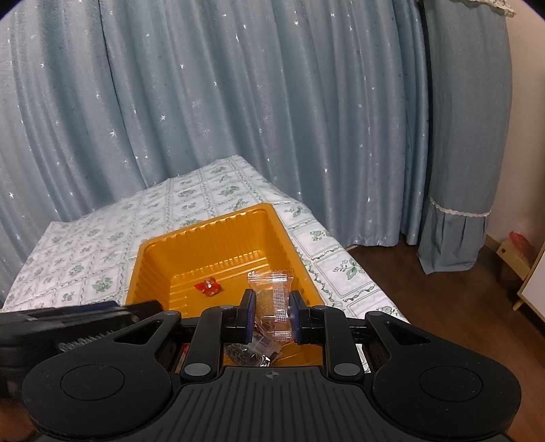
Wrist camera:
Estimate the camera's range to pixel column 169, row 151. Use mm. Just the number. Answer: 800
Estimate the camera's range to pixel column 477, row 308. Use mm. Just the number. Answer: 929
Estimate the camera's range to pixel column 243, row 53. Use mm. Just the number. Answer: 717
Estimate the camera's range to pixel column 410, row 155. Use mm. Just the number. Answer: 1073
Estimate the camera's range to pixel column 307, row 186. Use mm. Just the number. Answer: 1033
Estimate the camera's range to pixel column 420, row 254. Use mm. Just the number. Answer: 1237
